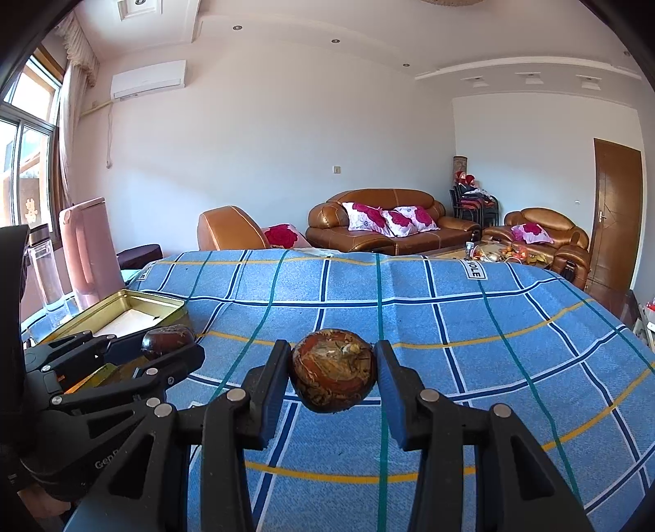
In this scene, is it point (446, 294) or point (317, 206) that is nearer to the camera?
point (446, 294)

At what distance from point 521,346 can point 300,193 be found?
2.70 metres

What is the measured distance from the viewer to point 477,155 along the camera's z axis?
10.877ft

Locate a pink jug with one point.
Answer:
(87, 253)

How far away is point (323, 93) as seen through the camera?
234.1 cm

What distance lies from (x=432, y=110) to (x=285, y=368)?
4.50m

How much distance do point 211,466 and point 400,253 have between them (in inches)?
92.55

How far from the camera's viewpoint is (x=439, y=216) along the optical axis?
319.7cm

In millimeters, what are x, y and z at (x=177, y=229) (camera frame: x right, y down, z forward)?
(-1521, -516, 2120)

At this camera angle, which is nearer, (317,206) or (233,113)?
(233,113)

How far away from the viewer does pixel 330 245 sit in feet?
7.55

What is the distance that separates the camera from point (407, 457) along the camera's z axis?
143 millimetres

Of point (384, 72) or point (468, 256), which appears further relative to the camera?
point (384, 72)

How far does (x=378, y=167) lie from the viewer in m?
3.01

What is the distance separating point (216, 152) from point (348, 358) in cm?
261.6

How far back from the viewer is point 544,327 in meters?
0.23

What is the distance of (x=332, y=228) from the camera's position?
248.2 cm

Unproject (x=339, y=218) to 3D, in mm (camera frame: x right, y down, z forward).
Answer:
(86, -642, 2488)
